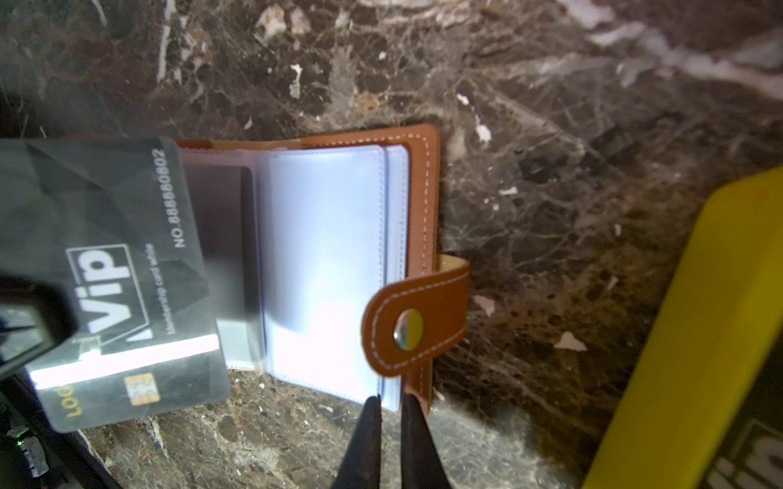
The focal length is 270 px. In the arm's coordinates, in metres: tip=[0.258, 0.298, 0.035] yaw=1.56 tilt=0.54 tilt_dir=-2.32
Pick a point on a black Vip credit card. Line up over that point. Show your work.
Black Vip credit card: at (114, 271)
Where the gripper would land: (407, 377)
Gap right in the image ≈ -0.076 m
Gap up in the image ≈ 0.046 m
Image right, in the arm's axes = (cos(yaw), sin(yaw)) = (cos(1.56), sin(1.56)) = (0.011, 1.000)
Image up, in the arm's axes = (-sin(yaw), cos(yaw)) = (-1.000, 0.011)
Move = gap right × image right + gap up × image up = -0.076 × (0.011, 1.000) + 0.046 × (-1.000, 0.011) = (-0.047, -0.075) m
Goal = tip + move = (0.258, 0.298) + (-0.047, -0.075) = (0.211, 0.223) m
Length of the move = √((-0.047)² + (-0.075)²) = 0.089 m
Lined up before the move (within 0.02 m)? 0.089 ≥ 0.02, so no
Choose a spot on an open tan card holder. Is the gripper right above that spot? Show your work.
Open tan card holder: at (419, 177)
Where the gripper would land: (407, 377)
Gap right in the image ≈ 0.007 m
Gap up in the image ≈ 0.074 m
Image right, in the arm's axes = (cos(yaw), sin(yaw)) = (cos(1.56), sin(1.56)) = (0.011, 1.000)
Image up, in the arm's axes = (-sin(yaw), cos(yaw)) = (-1.000, 0.011)
Move = gap right × image right + gap up × image up = 0.007 × (0.011, 1.000) + 0.074 × (-1.000, 0.011) = (-0.074, 0.008) m
Goal = tip + move = (0.258, 0.298) + (-0.074, 0.008) = (0.184, 0.306) m
Length of the move = √((-0.074)² + 0.008²) = 0.074 m
Lined up (within 0.02 m)? 0.074 ≥ 0.02, so no
